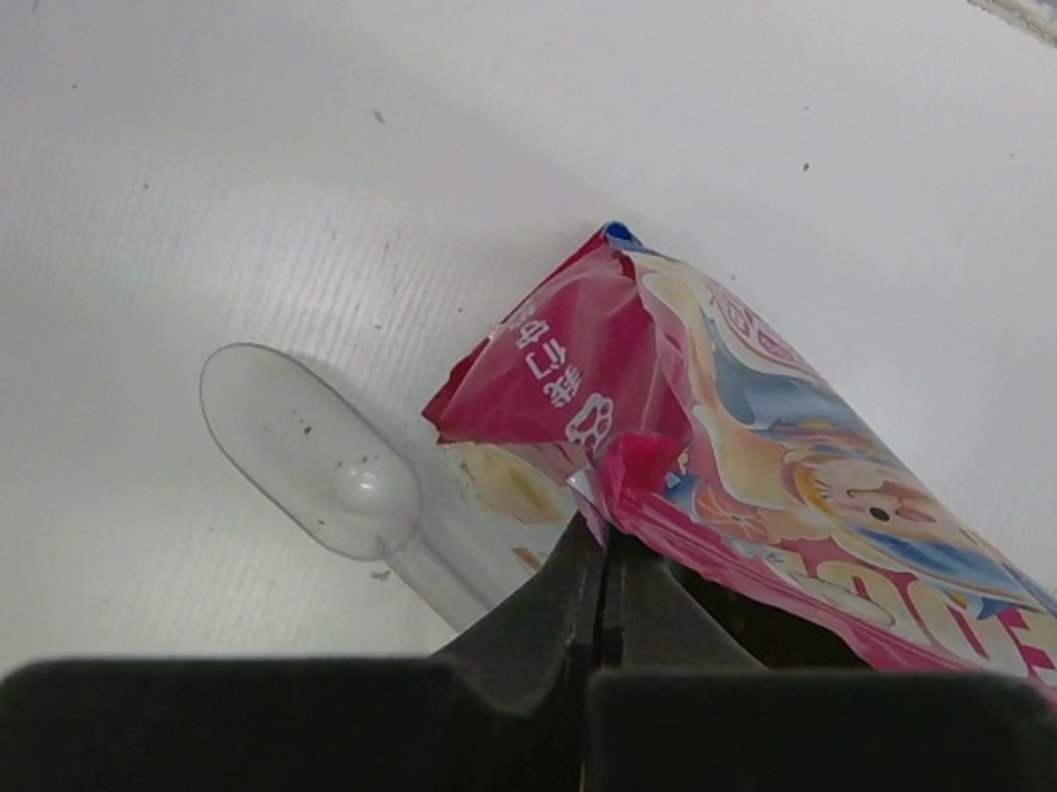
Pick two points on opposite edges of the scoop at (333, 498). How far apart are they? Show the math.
Actual size ~ 6.2 cm
Edges: (302, 529), (388, 444)
Size in pixels = sqrt((388 - 302)**2 + (529 - 444)**2) = 121 px
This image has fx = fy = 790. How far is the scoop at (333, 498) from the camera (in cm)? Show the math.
Distance = focal length * actual size / size in pixels = 790 * 6.2 / 121 = 40.5 cm
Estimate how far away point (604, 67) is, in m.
0.419
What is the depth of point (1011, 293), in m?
0.490
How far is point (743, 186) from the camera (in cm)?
44.3
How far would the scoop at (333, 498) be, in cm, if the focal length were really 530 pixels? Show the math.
Distance = focal length * actual size / size in pixels = 530 * 6.2 / 121 = 27.2 cm
